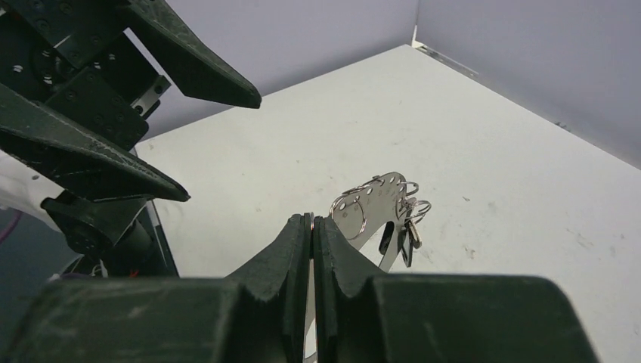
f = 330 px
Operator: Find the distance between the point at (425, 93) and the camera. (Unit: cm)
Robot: 71.1 centimeters
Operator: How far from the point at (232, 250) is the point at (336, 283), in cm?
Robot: 41.8 centimeters
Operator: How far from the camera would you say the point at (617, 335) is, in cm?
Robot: 36.6 centimeters
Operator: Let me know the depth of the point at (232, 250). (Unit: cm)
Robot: 46.4 centimeters
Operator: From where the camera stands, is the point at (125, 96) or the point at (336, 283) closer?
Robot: The point at (336, 283)
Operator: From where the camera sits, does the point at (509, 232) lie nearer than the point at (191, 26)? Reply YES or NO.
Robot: YES
